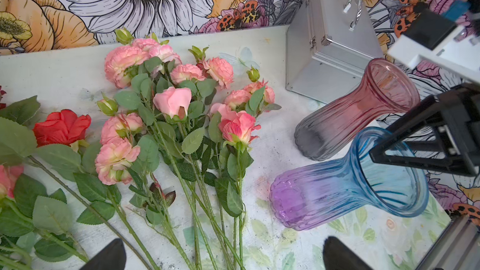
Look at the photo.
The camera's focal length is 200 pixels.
Input: To move the view from the red rose seen at 64,127 over to the rose-tinted vase seen at 370,104, should the frame pan right or left?
(A) left
(B) right
Output: B
Input: Suppose a robot drags the red rose seen at 64,127 a little to the left. Relative to the image, is that toward the centre or away from the centre?
(A) away from the centre
(B) toward the centre
Output: A
Input: Which image half, left or right, should the arm drop a lid in so it is on the other side from the rose-tinted vase seen at 370,104?
(A) right
(B) left
Output: B
